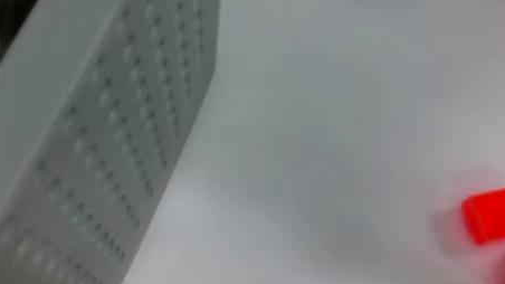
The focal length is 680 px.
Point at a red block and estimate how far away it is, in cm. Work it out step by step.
Position in the image: (495, 216)
Opposite edges: (490, 192), (501, 237)
Size in the image = sqrt((501 - 490)**2 + (237 - 192)**2) = 46 px
Real size ~ 1.5 cm
Distance from the camera = focal length * real size / size in the image = 680 * 1.5 / 46 = 22.2 cm
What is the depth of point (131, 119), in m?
0.155
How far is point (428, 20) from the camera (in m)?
0.264
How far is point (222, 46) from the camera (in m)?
0.262
